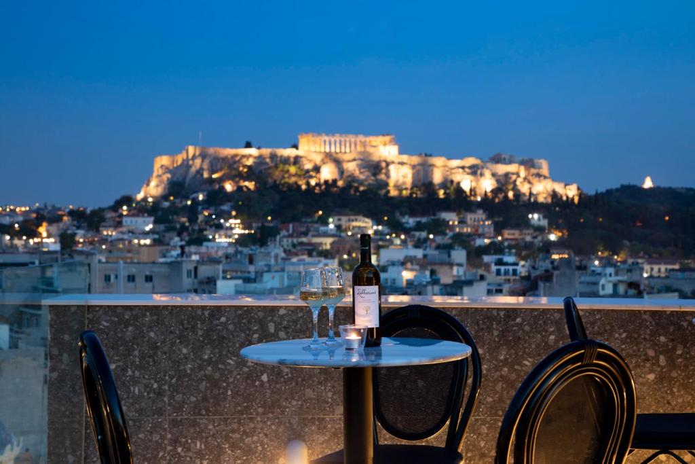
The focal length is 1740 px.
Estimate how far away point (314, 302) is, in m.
4.637
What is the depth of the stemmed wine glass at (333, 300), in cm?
464.8
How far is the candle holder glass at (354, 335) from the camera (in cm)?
454.1
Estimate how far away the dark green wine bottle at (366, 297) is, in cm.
465.5
